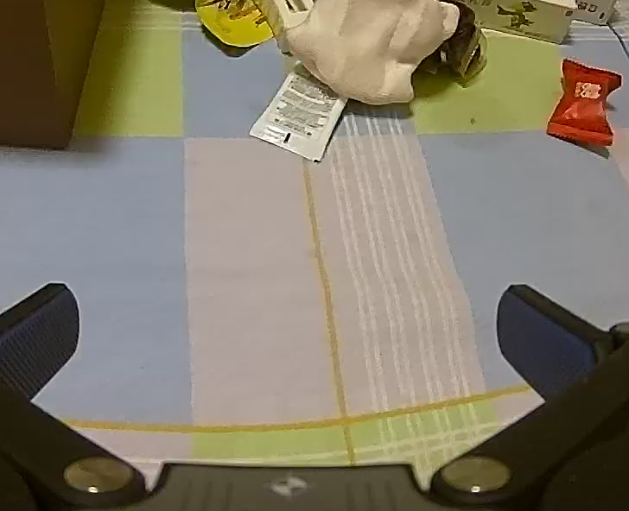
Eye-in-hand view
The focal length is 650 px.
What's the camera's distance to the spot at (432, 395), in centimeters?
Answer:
It's roughly 31.1 cm from the lens.
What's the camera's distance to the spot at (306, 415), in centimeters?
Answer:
It's roughly 29.7 cm from the lens.
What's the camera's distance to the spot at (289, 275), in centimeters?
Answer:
It's roughly 33.3 cm from the lens.
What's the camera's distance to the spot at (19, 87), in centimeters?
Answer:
It's roughly 29.7 cm from the lens.
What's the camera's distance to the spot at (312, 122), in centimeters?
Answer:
It's roughly 38.0 cm from the lens.
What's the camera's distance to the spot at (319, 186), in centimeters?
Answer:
It's roughly 36.4 cm from the lens.
